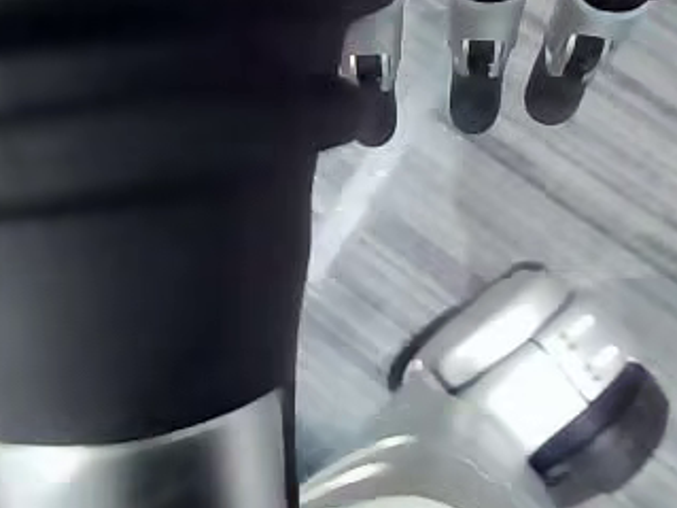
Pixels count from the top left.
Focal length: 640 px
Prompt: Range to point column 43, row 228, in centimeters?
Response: roughly 5.0 cm

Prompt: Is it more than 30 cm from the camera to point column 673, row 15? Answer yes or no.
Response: yes

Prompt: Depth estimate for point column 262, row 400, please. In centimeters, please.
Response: roughly 6.3 cm

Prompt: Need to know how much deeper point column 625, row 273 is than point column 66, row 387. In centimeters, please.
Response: roughly 49.4 cm

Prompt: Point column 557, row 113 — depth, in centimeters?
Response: roughly 18.6 cm

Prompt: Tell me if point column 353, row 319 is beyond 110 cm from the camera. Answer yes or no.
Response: no

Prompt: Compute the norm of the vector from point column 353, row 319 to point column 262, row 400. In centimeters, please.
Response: roughly 56.5 cm

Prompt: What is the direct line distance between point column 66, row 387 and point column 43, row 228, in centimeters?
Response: roughly 1.4 cm

